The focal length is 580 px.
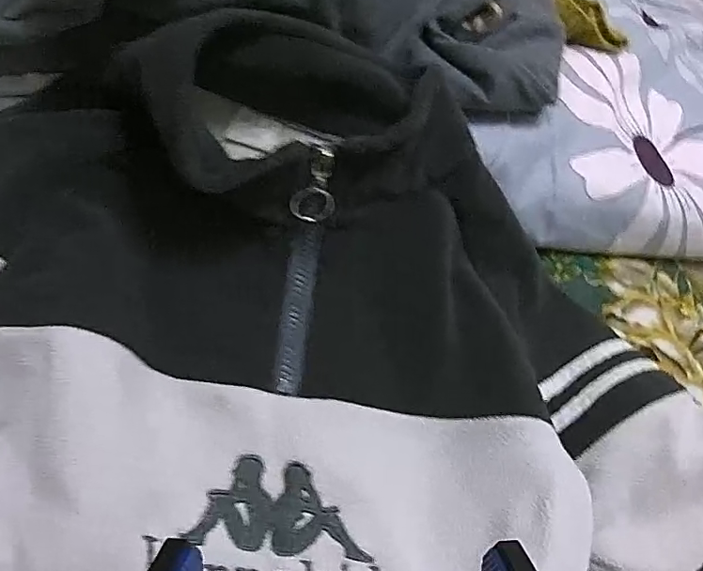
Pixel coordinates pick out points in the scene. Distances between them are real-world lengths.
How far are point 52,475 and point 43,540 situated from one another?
0.028 metres

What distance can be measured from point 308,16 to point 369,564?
26.7 cm

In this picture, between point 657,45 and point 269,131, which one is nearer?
point 269,131

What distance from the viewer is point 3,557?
0.193m

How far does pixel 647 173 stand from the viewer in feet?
1.289

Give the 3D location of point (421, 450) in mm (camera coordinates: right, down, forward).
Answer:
(34, 79, 271)

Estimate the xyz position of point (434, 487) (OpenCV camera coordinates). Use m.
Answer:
(0.040, 0.096, 0.263)

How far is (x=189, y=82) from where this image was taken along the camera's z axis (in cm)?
22.8

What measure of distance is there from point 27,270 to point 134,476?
0.102 meters

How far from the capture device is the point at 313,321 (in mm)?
291

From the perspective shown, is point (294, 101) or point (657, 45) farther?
point (657, 45)

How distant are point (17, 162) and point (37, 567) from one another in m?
0.180

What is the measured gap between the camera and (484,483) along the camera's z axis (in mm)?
262

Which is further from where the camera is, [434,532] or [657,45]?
[657,45]

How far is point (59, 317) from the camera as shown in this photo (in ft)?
0.742

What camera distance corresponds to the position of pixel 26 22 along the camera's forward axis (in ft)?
0.709

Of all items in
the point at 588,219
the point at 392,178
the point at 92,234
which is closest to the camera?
the point at 92,234

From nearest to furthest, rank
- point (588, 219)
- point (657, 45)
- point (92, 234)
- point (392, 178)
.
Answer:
point (92, 234) → point (392, 178) → point (588, 219) → point (657, 45)

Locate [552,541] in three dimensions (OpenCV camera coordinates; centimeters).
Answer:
(9.7, 11.8, 24.3)

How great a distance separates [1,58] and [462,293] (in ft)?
0.954

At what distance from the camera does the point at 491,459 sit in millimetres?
267

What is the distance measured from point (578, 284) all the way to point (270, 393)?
0.764 feet

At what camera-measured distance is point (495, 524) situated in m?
0.253
